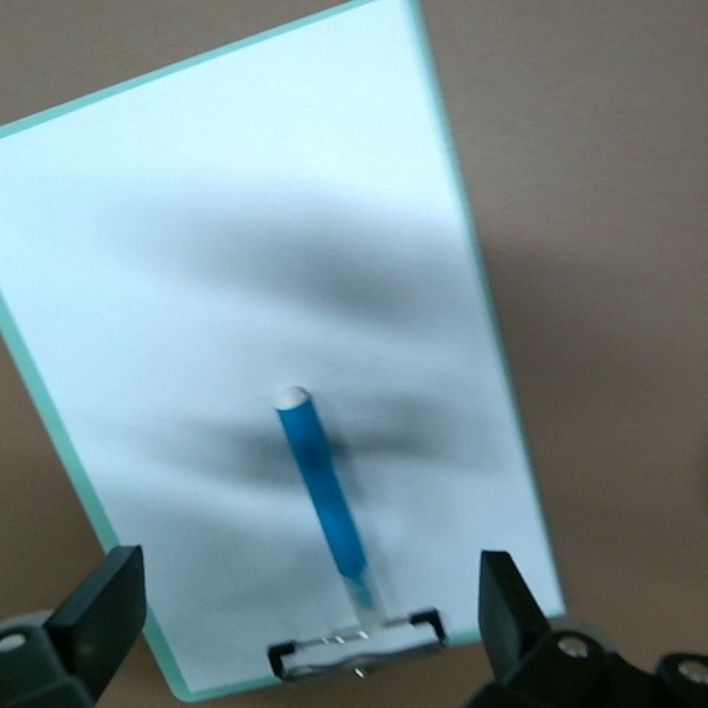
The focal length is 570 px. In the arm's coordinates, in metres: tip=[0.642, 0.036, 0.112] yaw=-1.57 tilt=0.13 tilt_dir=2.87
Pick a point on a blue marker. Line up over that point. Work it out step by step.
Blue marker: at (307, 438)
Spot straight below the gripper: (338, 424)
Error right in the picture ≈ -0.014 m
Error up in the picture ≈ -0.003 m
Picture right, in the arm's axes = (cos(yaw), sin(yaw)) = (cos(-1.57), sin(-1.57)) = (0.001, -1.000)
Picture up, in the arm's axes = (-sin(yaw), cos(yaw)) = (1.000, 0.001)
Move = error right × picture right + error up × picture up = -0.014 × (0.001, -1.000) + (-0.003) × (1.000, 0.001) = (-0.003, 0.014) m
New position = tip + move = (0.642, 0.036) + (-0.003, 0.014) = (0.639, 0.050) m
Distance to move = √((-0.003)² + 0.014²) = 0.014 m
Already lined up (within 0.02 m)? 0.014 < 0.02, so yes
